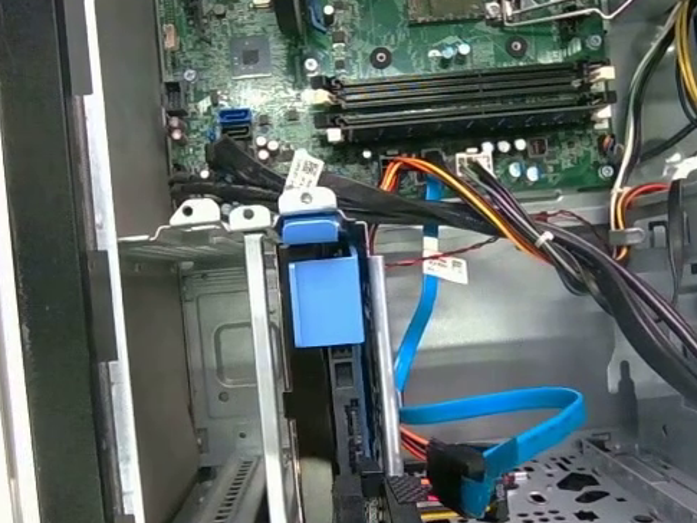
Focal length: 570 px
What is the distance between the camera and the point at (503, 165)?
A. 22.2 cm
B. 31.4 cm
B. 31.4 cm
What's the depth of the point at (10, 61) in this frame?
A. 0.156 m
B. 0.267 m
A. 0.156 m
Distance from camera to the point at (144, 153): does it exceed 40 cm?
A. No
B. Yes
A. No
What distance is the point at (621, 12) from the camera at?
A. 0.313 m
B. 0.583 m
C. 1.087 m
A. 0.313 m
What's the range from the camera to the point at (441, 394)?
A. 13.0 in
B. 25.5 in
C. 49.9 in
A. 13.0 in
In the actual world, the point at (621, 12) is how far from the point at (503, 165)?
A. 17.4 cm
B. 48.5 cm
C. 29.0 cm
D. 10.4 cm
D. 10.4 cm
